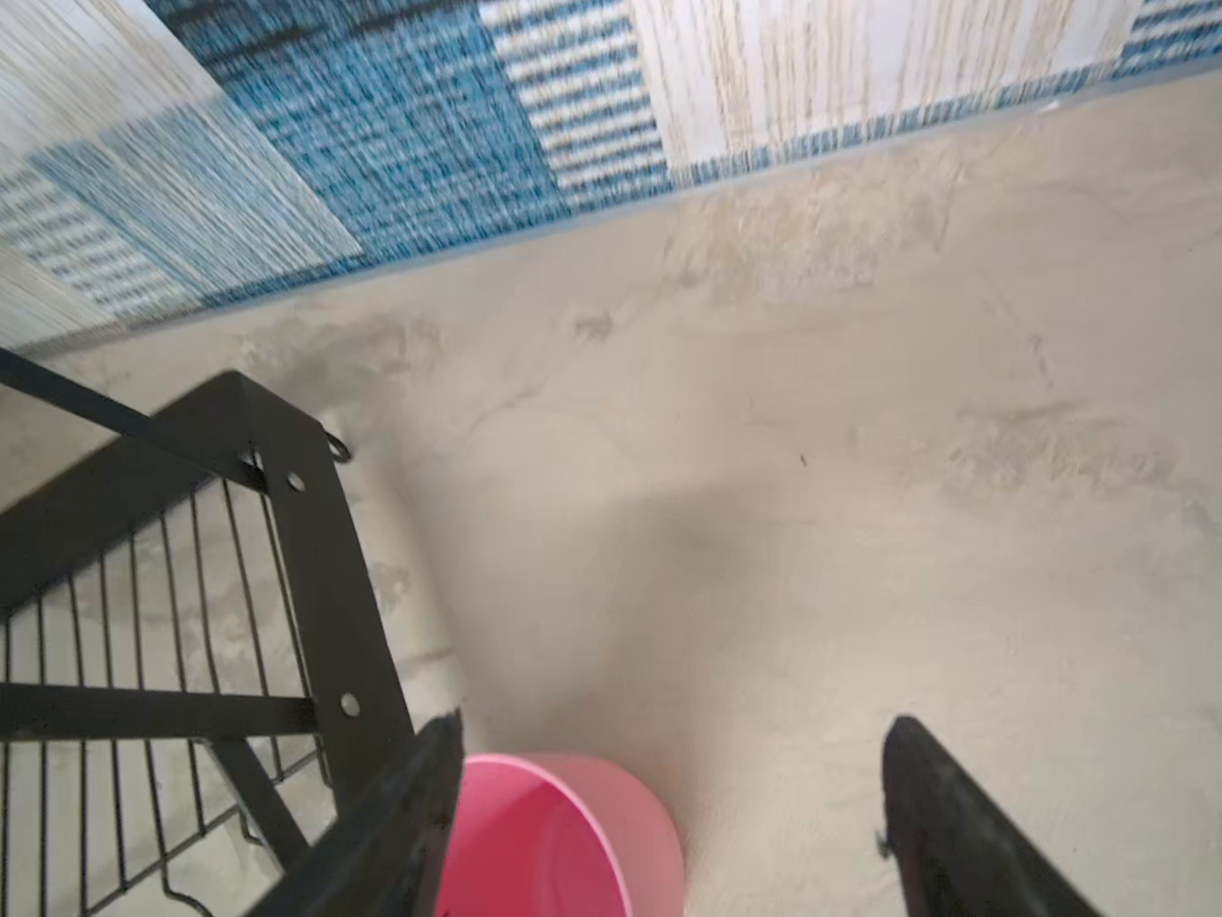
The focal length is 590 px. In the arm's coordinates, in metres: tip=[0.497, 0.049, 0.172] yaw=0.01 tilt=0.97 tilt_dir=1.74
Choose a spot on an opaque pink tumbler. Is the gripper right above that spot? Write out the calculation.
Opaque pink tumbler: at (562, 870)
Spot straight below the gripper: (763, 765)
Gap right in the picture ≈ -0.077 m
Gap up in the picture ≈ -0.033 m
Picture right, in the arm's axes = (cos(yaw), sin(yaw)) = (cos(0.01), sin(0.01)) = (1.000, 0.010)
Picture up, in the arm's axes = (-sin(yaw), cos(yaw)) = (-0.010, 1.000)
Move = gap right × picture right + gap up × picture up = -0.077 × (1.000, 0.010) + (-0.033) × (-0.010, 1.000) = (-0.077, -0.034) m
New position = tip + move = (0.497, 0.049) + (-0.077, -0.034) = (0.420, 0.015) m
Length of the move = √((-0.077)² + (-0.034)²) = 0.084 m
Lined up (within 0.02 m)? 0.084 ≥ 0.02, so no
